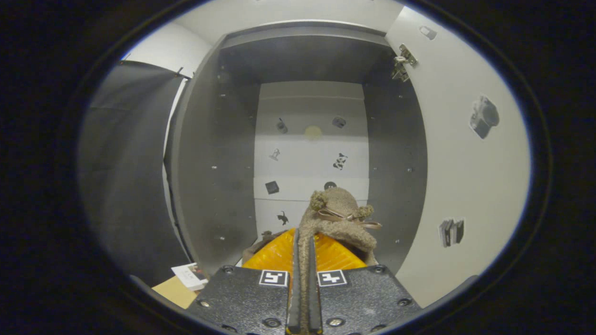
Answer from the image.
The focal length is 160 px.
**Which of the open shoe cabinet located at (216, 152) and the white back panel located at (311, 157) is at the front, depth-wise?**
the open shoe cabinet

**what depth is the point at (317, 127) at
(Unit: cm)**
approximately 45.0 centimeters

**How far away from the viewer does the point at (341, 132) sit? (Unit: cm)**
approximately 44.2 centimeters

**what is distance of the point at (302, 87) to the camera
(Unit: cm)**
approximately 46.0 centimeters

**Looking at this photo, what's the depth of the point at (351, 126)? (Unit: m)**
approximately 0.441 meters

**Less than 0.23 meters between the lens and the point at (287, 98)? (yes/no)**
no

